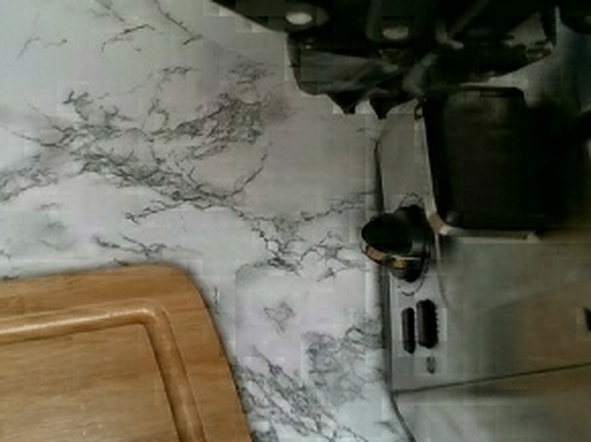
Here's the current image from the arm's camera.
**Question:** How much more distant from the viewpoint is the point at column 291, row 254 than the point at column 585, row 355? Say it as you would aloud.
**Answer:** fourteen centimetres

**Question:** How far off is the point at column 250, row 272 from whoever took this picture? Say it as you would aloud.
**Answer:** twenty-eight centimetres

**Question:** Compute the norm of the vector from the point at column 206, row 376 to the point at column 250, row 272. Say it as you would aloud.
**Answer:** five centimetres

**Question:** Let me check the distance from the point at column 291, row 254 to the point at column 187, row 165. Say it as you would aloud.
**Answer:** six centimetres

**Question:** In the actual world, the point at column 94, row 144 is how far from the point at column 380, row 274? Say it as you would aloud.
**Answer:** fourteen centimetres

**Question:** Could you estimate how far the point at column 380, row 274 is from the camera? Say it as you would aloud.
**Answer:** twenty-nine centimetres

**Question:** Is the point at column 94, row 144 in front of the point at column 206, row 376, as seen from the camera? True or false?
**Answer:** false

